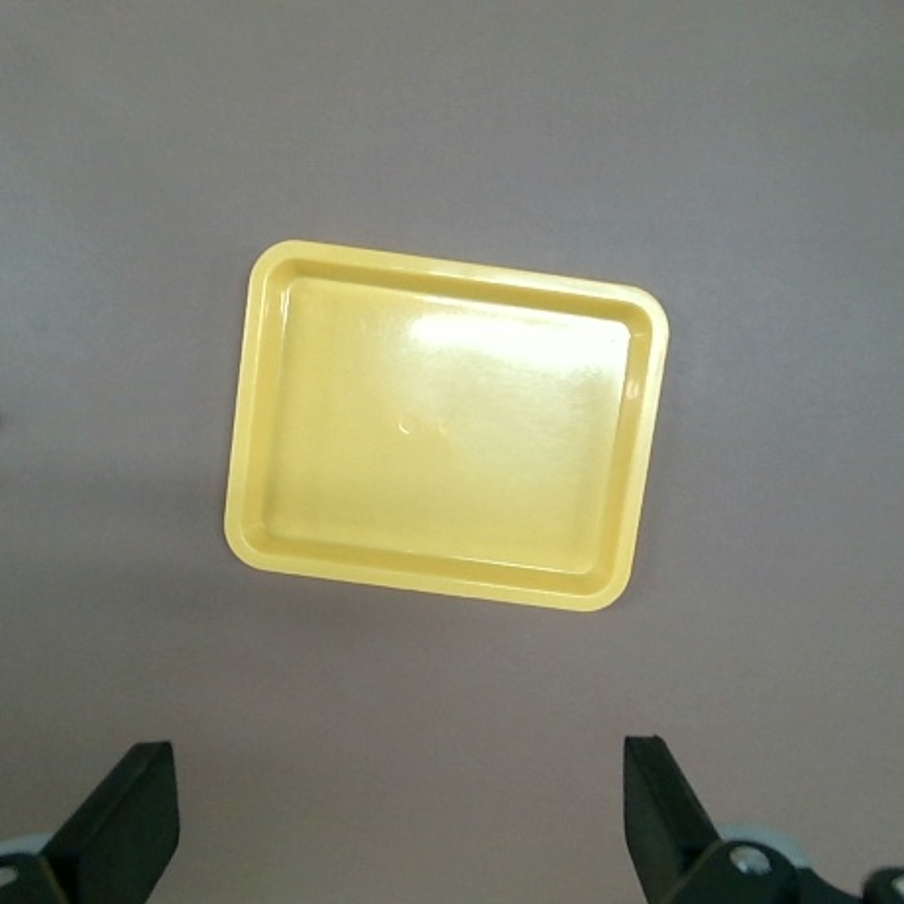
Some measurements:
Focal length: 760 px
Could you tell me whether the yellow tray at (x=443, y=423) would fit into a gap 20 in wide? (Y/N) Y.
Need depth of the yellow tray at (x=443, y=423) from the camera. Its depth is about 63.2 cm.
